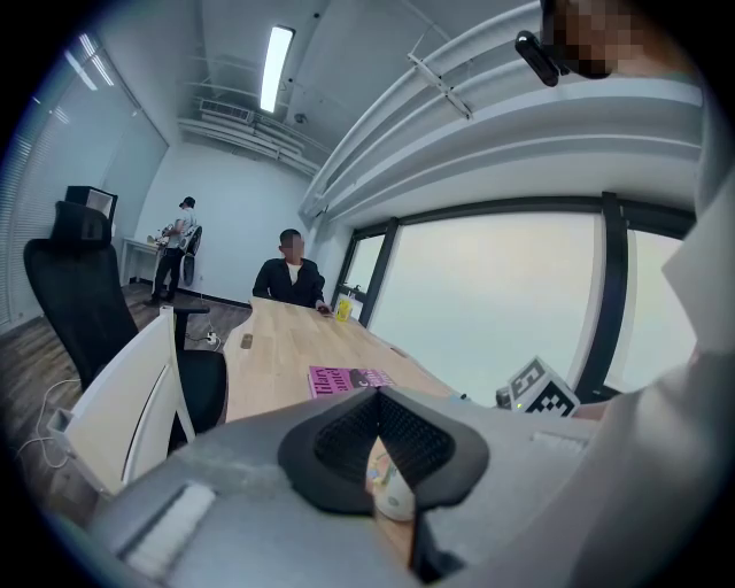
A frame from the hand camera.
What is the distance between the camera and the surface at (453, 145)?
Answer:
Estimated at 79.4 centimetres.
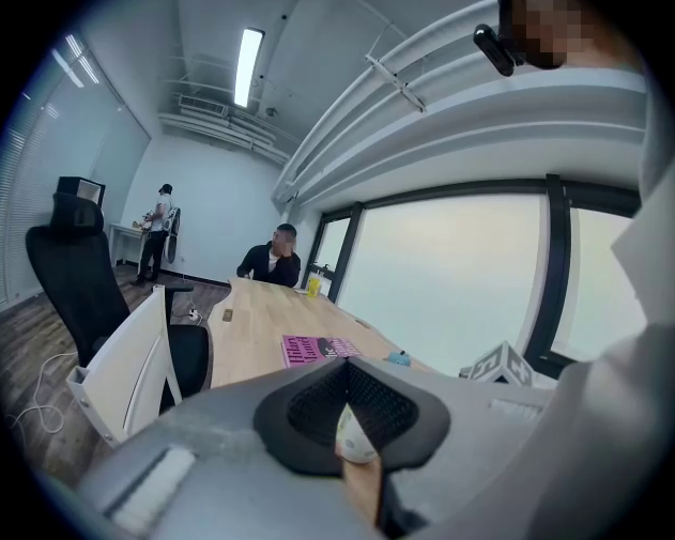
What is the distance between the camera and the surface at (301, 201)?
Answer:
Estimated at 273.2 centimetres.
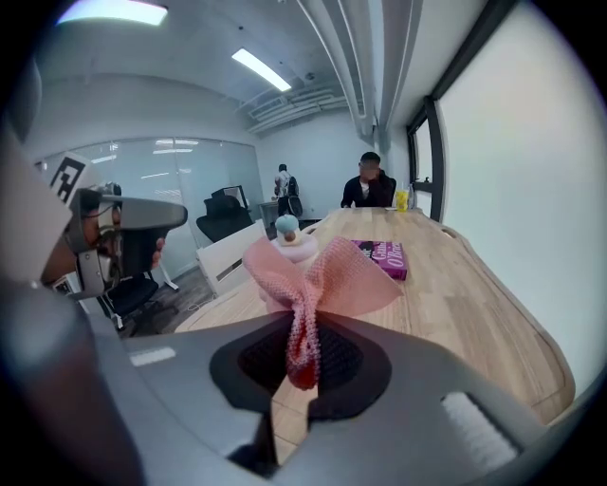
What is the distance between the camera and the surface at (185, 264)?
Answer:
Estimated at 205.0 centimetres.
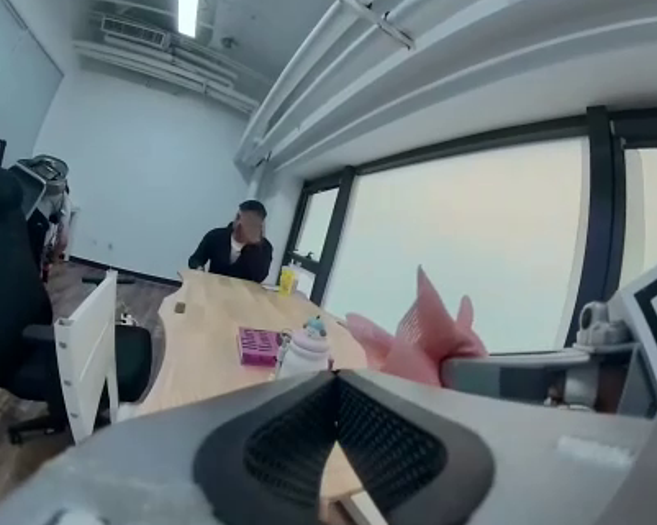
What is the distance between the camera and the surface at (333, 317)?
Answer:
Estimated at 119.5 centimetres.
